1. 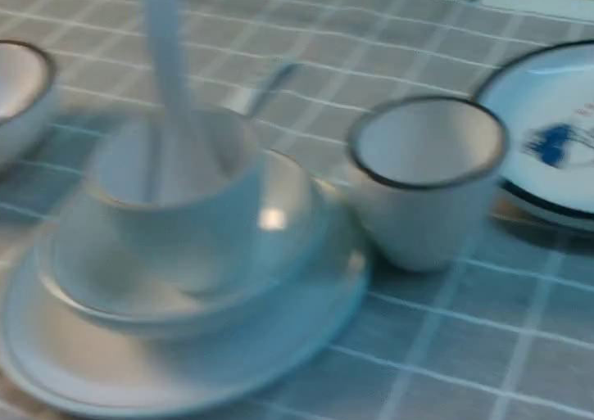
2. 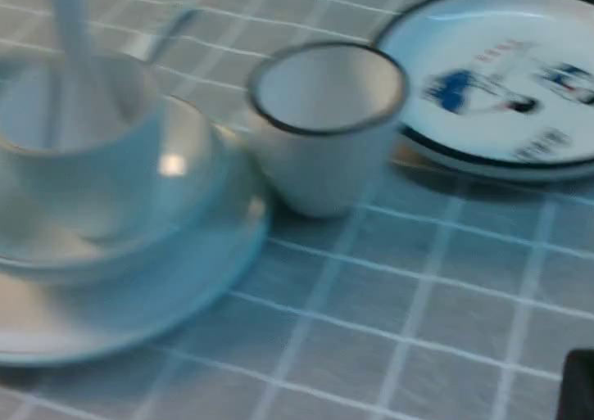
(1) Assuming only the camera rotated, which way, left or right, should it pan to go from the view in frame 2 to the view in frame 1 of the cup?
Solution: left
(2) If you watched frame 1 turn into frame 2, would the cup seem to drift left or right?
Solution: left
